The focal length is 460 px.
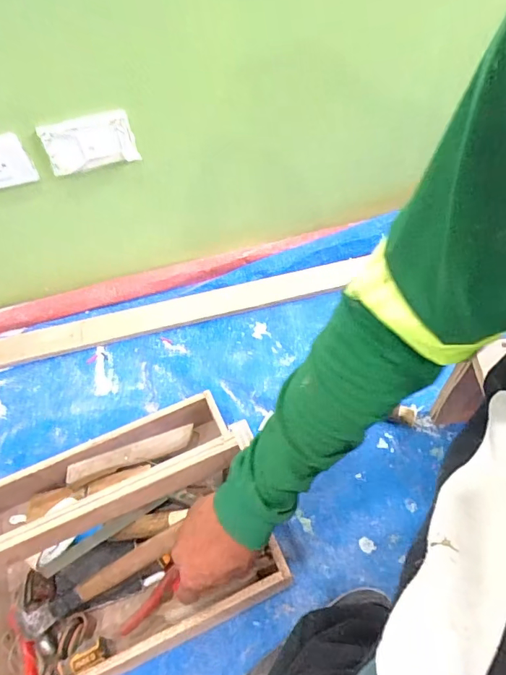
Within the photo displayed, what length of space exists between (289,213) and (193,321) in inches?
11.01

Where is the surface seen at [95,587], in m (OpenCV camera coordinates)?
(-0.190, 0.303, 0.562)

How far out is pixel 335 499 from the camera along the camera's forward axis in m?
0.663

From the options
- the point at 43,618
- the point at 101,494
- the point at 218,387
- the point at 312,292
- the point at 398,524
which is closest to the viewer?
the point at 101,494

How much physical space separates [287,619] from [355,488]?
0.628 ft

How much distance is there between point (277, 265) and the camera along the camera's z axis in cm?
87.6

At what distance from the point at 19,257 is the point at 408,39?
712mm

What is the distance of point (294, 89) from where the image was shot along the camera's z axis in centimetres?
72.9

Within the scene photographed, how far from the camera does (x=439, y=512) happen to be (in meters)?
0.276

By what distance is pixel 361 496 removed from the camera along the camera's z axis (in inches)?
25.90

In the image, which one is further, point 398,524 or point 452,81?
point 452,81

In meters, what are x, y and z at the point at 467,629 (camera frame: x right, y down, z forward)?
(0.097, 0.132, 0.209)

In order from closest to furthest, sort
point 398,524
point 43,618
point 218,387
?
point 43,618
point 398,524
point 218,387

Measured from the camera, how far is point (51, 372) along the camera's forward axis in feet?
2.640

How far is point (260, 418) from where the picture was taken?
0.731 meters

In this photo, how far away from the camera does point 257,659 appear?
0.561m

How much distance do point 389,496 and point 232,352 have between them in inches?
13.26

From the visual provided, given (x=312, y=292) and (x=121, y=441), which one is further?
(x=312, y=292)

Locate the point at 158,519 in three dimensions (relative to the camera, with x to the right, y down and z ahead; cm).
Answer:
(-12.3, 23.7, 60.3)

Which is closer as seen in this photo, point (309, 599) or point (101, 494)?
point (101, 494)

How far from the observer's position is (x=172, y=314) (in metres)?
0.835

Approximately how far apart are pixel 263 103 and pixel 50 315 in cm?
51.4

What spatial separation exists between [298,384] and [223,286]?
47.9 cm
